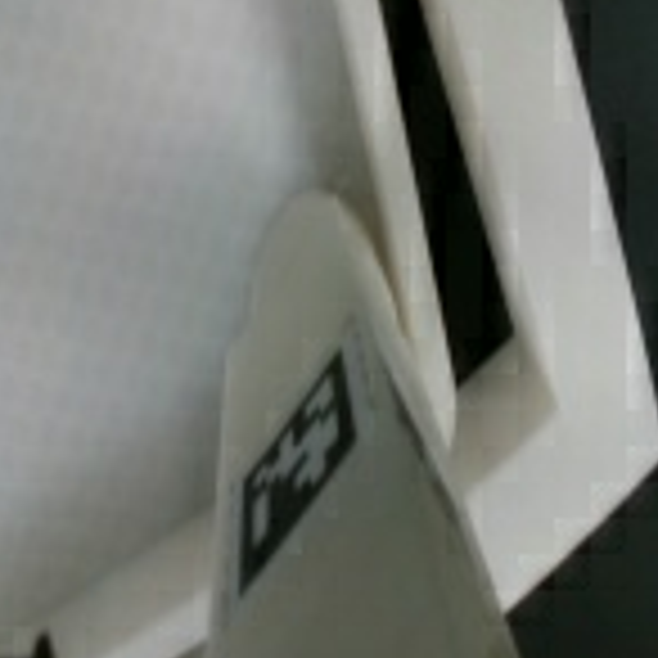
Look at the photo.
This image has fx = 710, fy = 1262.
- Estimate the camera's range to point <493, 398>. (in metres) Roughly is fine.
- It's about 0.18 m away.
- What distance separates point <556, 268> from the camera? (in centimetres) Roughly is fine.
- The depth is 16 cm.
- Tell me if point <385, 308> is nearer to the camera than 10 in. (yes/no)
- Yes
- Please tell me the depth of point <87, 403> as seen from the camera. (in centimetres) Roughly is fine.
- Point <87, 403> sits about 18 cm away.
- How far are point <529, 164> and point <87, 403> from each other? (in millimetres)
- The distance is about 111 mm.
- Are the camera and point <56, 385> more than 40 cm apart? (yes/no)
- No
